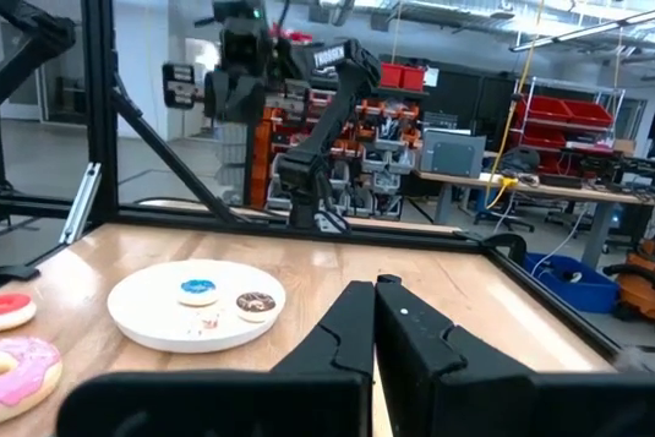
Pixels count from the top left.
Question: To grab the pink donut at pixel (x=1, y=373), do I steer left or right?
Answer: My answer: left.

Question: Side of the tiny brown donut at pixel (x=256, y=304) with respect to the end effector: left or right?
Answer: Left.

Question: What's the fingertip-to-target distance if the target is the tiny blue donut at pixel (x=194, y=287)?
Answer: The gap is 41.8 centimeters.

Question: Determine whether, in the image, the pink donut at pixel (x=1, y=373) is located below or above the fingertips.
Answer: The pink donut at pixel (x=1, y=373) appears below the fingertips in the image.

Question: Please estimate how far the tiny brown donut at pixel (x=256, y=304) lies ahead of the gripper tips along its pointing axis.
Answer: 30.5 centimeters or so.

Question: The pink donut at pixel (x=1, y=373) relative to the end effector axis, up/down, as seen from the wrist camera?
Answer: I'd say 16.2 centimeters down.

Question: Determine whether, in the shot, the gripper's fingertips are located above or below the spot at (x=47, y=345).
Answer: The gripper's fingertips appear above the spot at (x=47, y=345) in the shot.

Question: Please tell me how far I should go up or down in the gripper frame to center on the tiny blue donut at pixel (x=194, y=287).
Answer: You'd move 18.7 centimeters down.

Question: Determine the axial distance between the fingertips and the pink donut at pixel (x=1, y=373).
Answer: 14.9 centimeters along the approach axis.

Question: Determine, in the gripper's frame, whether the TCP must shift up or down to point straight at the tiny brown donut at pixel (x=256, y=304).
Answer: It's down.

